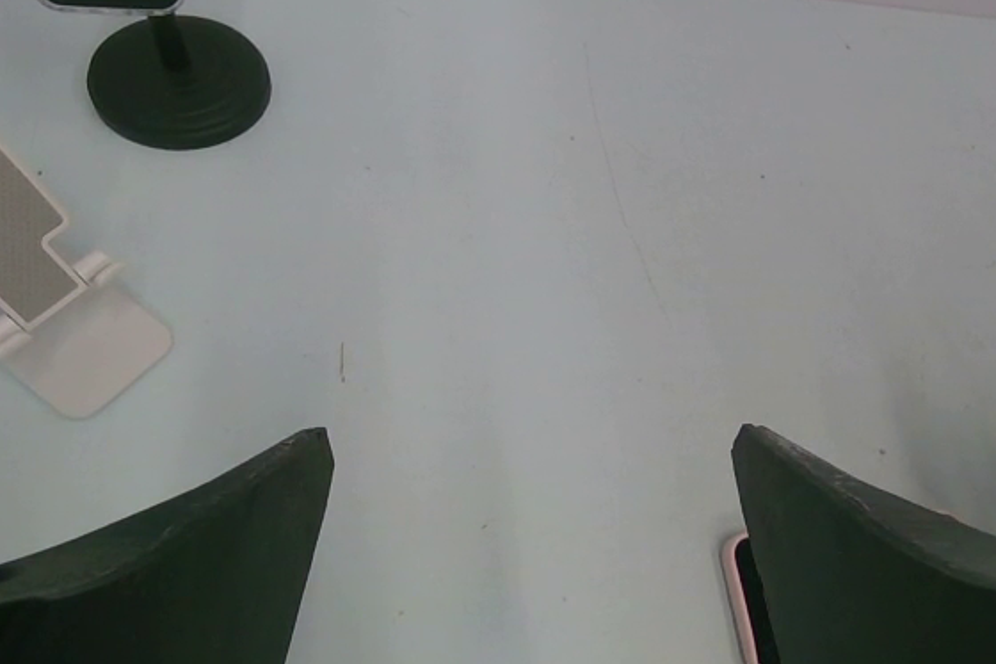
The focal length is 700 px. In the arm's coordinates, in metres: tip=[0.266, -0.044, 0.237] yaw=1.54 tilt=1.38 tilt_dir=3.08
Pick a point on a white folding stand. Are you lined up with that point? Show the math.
White folding stand: pixel (54, 296)
Going straight down, the gripper lands at: (458, 596)
Error right in the picture: about -0.209 m
Error up in the picture: about 0.128 m
Picture right, in the arm's axes = (cos(yaw), sin(yaw)) = (cos(1.54), sin(1.54)) = (0.031, 1.000)
Picture up, in the arm's axes = (-sin(yaw), cos(yaw)) = (-1.000, 0.031)
Move = error right * picture right + error up * picture up = -0.209 * (0.031, 1.000) + 0.128 * (-1.000, 0.031) = (-0.134, -0.205) m
New position = tip + move = (0.266, -0.044) + (-0.134, -0.205) = (0.132, -0.249) m
Length of the move = sqrt((-0.134)^2 + (-0.205)^2) = 0.245 m
Lined up (within 0.02 m)? 0.245 >= 0.02, so no
